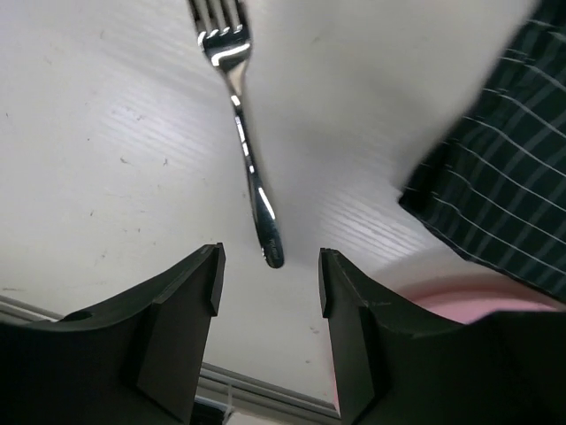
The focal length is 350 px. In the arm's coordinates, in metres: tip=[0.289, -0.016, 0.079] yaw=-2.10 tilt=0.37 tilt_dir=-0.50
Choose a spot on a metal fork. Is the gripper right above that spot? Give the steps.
Metal fork: at (221, 19)
Going straight down, the gripper lands at: (275, 183)
Error right in the picture ≈ -0.026 m
Error up in the picture ≈ 0.088 m
Picture right, in the arm's axes = (cos(yaw), sin(yaw)) = (cos(-2.10), sin(-2.10)) = (-0.505, -0.863)
Picture up, in the arm's axes = (-sin(yaw), cos(yaw)) = (0.863, -0.505)
Move = error right × picture right + error up × picture up = -0.026 × (-0.505, -0.863) + 0.088 × (0.863, -0.505) = (0.089, -0.022) m
New position = tip + move = (0.289, -0.016) + (0.089, -0.022) = (0.378, -0.038) m
Distance to move = √(0.089² + (-0.022)²) = 0.092 m
Lined up (within 0.02 m)? 0.092 ≥ 0.02, so no
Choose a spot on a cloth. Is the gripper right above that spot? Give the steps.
Cloth: at (488, 189)
Going straight down, the gripper lands at: (275, 183)
Error right in the picture ≈ 0.127 m
Error up in the picture ≈ 0.001 m
Picture right, in the arm's axes = (cos(yaw), sin(yaw)) = (cos(-2.10), sin(-2.10)) = (-0.505, -0.863)
Picture up, in the arm's axes = (-sin(yaw), cos(yaw)) = (0.863, -0.505)
Move = error right × picture right + error up × picture up = 0.127 × (-0.505, -0.863) + 0.001 × (0.863, -0.505) = (-0.063, -0.110) m
New position = tip + move = (0.289, -0.016) + (-0.063, -0.110) = (0.226, -0.126) m
Distance to move = √((-0.063)² + (-0.110)²) = 0.127 m
Lined up (within 0.02 m)? 0.127 ≥ 0.02, so no
